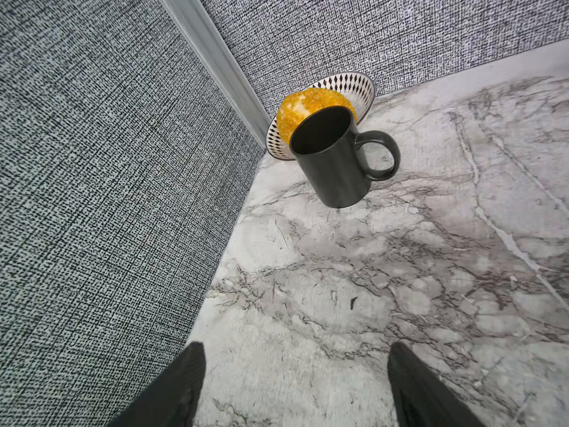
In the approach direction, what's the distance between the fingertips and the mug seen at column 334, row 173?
About 21.3 centimetres along the axis.
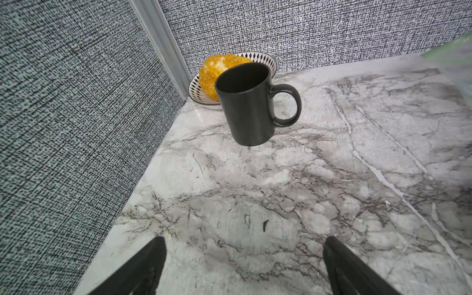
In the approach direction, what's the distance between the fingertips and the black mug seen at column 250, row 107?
About 16.6 centimetres along the axis.
